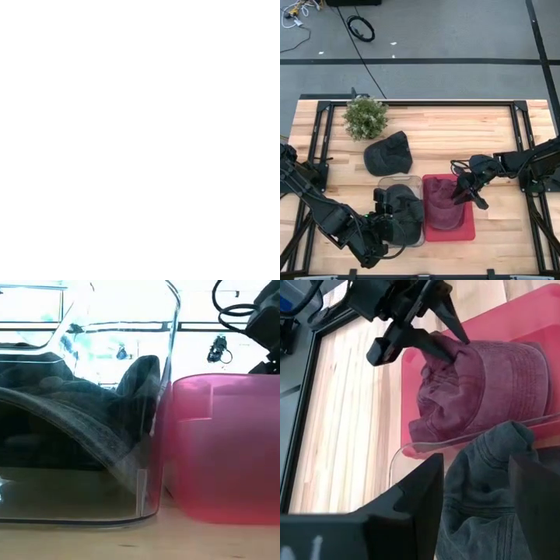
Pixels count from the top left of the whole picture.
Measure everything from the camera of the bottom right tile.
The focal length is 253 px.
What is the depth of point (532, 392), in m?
0.308
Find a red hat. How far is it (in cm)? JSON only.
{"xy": [499, 382], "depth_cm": 30.7}
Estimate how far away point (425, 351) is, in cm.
33.1
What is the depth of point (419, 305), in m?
0.300
